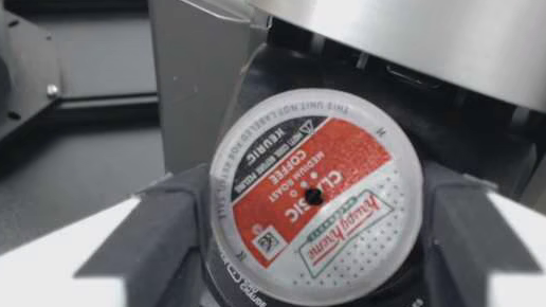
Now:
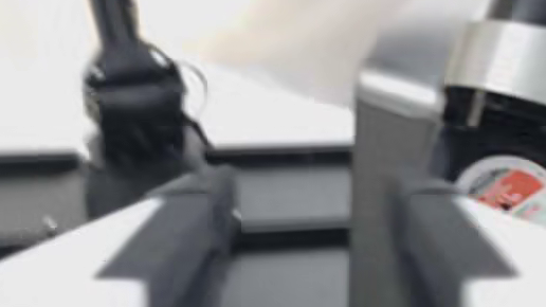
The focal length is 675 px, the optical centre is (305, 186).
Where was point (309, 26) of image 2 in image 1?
out of view
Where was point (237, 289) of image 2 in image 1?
[49, 184]
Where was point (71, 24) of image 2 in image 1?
out of view
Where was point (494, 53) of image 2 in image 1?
out of view
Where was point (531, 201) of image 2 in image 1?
[379, 189]
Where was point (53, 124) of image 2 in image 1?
out of view
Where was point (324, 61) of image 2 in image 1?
out of view
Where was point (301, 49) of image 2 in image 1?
out of view
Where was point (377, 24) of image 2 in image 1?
out of view
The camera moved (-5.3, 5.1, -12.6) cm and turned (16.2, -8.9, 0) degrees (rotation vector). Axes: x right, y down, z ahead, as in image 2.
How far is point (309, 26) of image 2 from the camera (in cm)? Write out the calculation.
Match in image 1: out of view, so can't triangulate
Estimated depth ≈ 101.0 cm
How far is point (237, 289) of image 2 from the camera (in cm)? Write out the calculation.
Match in image 1: (49, 184)
Lens distortion: small
Without the rotation = (49, 184) rotated by (-16.2, 8.9, 0) degrees = (156, 376)
Disparity in y = 376 - 289 = 87 px
Pixels from centre = 376 - 186 = 190 px
Depth = (focal length · move down - pixels from centre · move ahead) / disparity = (675 · 5.1 - 190 · (-12.6)) / 87 = (3442.5 - (-2394)) / 87 = 5836.5 / 87 = 67.1 cm
